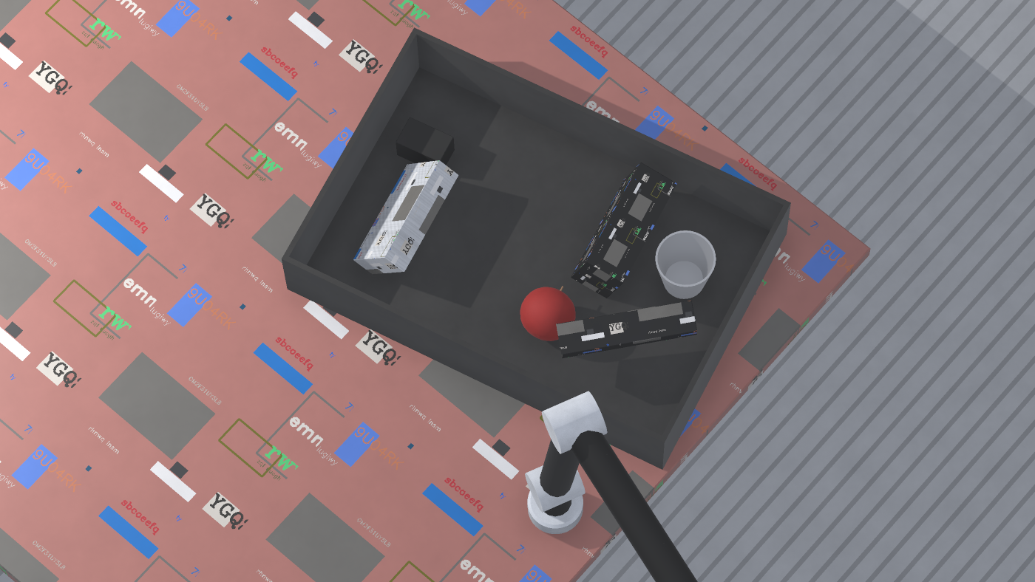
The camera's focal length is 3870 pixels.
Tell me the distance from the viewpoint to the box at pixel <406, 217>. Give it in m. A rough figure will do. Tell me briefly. I'd estimate 5.5 m.
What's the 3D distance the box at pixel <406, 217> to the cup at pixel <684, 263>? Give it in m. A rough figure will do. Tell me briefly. Roughly 0.4 m in a straight line.
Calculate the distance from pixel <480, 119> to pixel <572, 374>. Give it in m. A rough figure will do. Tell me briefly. I'd say 0.4 m.
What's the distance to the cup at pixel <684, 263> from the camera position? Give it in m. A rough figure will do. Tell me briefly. 5.5 m, roughly.
